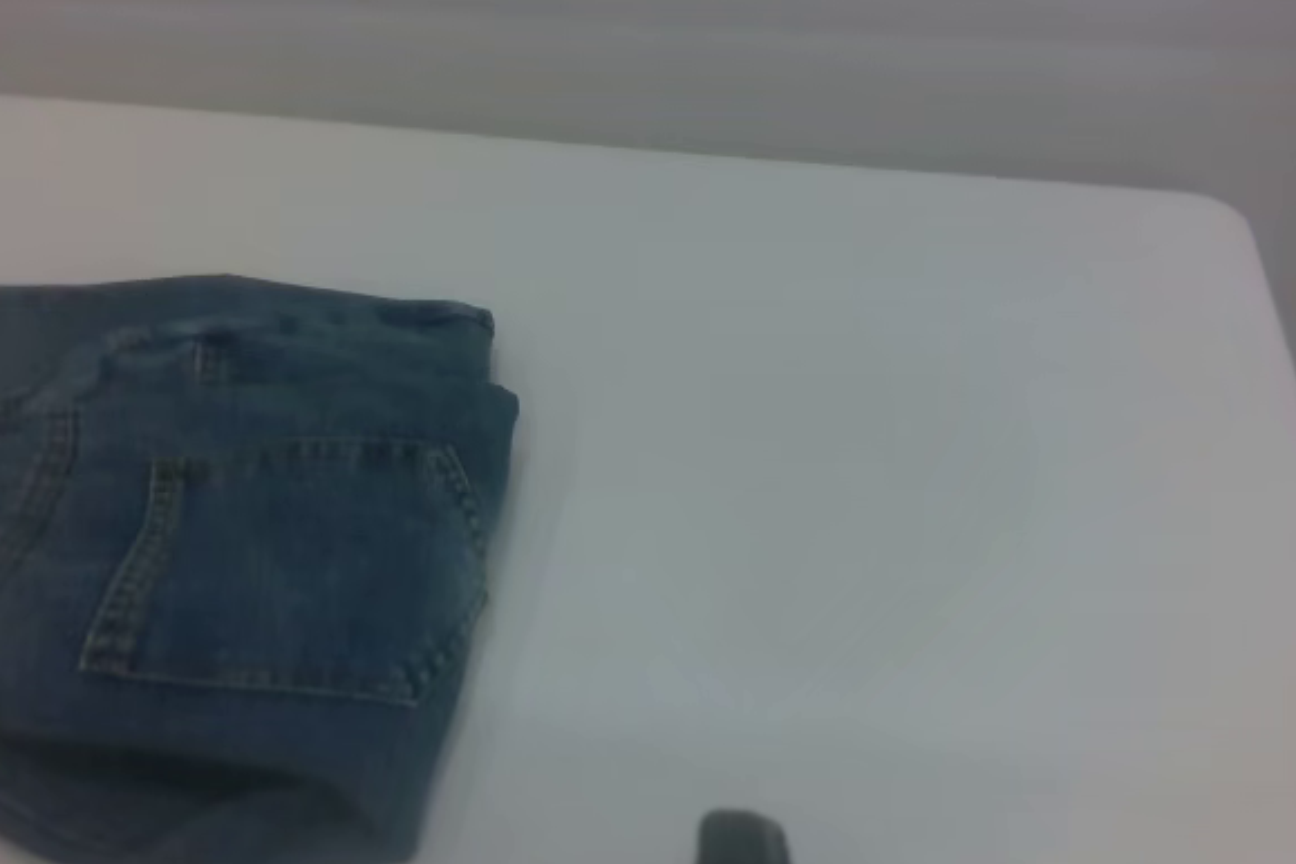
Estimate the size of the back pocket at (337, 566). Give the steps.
True span ~ 12.7 cm
Opposite edges: (131, 548), (481, 579)
Span in the image = sqrt((481 - 131)**2 + (579 - 548)**2) = 351 px
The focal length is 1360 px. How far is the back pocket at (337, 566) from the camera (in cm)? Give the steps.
Depth = focal length * true span / span in the image = 1360 * 12.7 / 351 = 49.2 cm
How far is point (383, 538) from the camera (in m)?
0.519
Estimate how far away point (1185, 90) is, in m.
0.781
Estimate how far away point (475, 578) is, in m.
0.529
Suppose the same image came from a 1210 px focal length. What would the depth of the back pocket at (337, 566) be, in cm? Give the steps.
Depth = focal length * true span / span in the image = 1210 * 12.7 / 351 = 43.8 cm
